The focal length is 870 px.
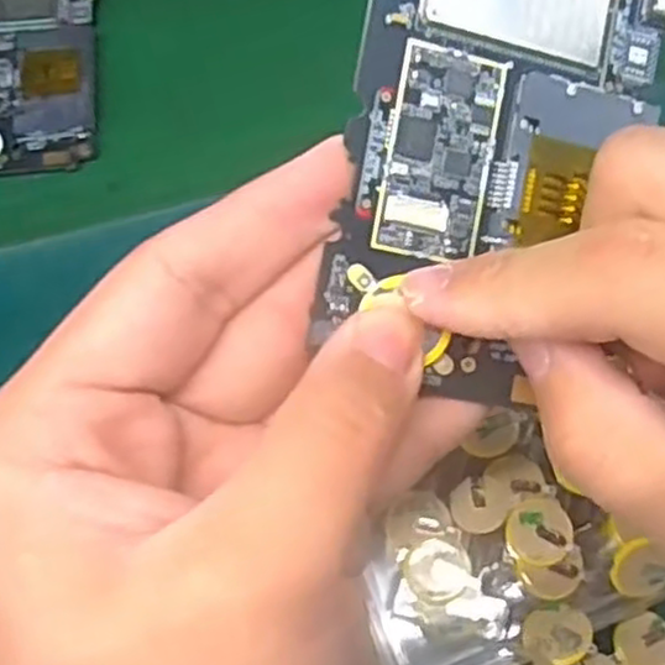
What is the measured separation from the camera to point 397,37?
0.185 metres

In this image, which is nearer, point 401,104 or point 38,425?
point 38,425

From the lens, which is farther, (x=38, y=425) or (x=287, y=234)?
(x=287, y=234)

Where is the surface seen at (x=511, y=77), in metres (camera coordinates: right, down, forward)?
(0.039, -0.056, 0.187)

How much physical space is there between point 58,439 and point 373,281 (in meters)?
0.069

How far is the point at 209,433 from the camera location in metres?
0.185

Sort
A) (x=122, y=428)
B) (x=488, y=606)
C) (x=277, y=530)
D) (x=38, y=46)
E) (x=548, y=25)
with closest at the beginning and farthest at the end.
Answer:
(x=277, y=530), (x=122, y=428), (x=548, y=25), (x=488, y=606), (x=38, y=46)

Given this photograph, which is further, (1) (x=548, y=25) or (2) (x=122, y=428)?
(1) (x=548, y=25)

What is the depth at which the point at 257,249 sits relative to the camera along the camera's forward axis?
17.9cm

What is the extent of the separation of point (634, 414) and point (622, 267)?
32mm

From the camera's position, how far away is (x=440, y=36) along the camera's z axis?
186 mm

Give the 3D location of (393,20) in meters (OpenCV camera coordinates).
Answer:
(0.013, -0.066, 0.184)

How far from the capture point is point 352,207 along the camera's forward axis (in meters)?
0.185

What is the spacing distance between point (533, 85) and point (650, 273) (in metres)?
0.063

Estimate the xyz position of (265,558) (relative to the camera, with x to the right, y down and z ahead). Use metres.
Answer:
(-0.011, 0.037, 0.143)

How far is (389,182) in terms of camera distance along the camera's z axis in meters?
0.185

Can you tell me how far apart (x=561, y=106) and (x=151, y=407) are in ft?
0.351

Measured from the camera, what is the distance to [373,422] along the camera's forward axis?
0.524ft

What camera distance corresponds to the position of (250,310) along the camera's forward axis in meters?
0.182

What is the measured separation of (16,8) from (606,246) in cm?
34.5

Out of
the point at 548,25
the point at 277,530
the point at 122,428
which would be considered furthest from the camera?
the point at 548,25

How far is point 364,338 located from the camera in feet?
0.573

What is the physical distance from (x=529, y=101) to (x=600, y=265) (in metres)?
0.054
